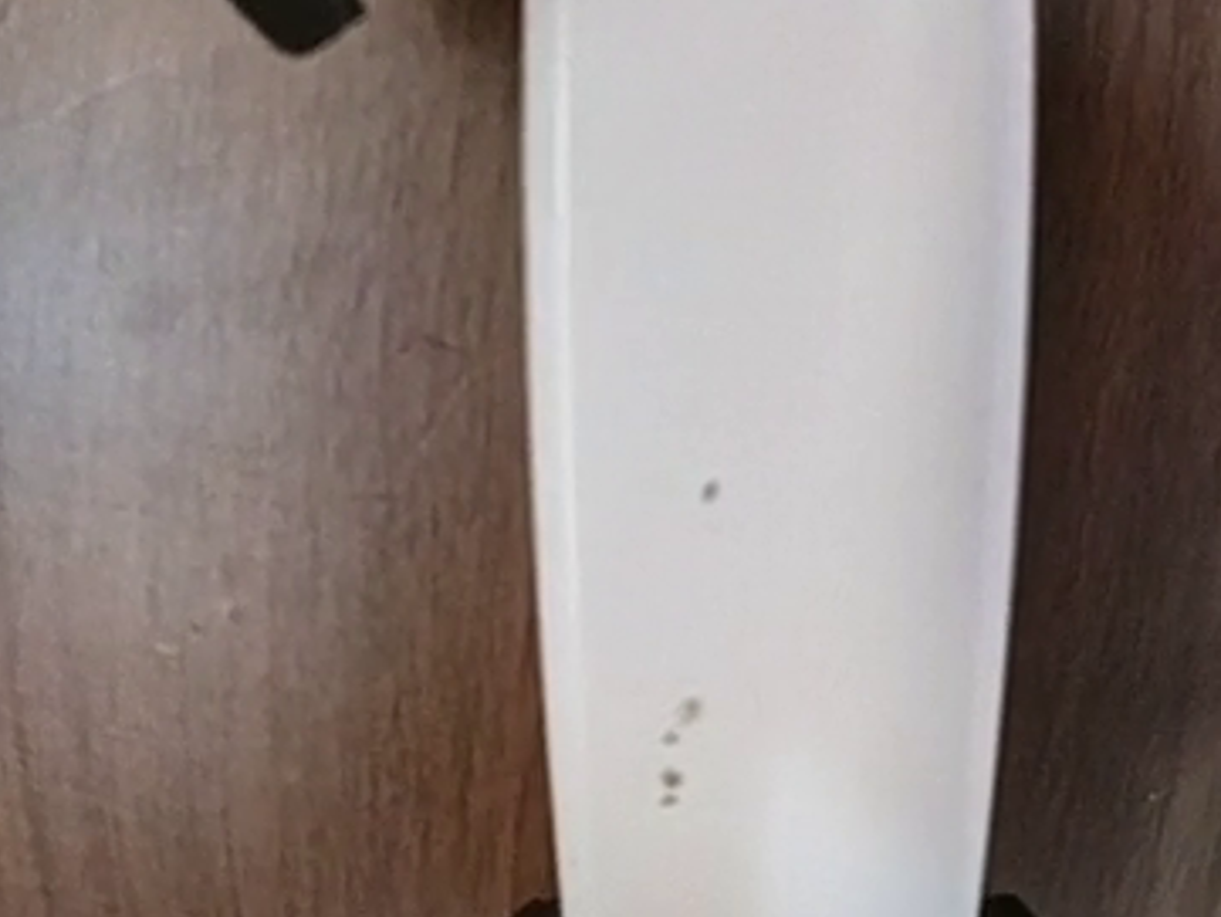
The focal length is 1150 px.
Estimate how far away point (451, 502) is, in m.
0.089
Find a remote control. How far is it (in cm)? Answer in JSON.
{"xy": [786, 387], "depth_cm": 6.4}
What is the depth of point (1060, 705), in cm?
9.6
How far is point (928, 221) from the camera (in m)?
0.063
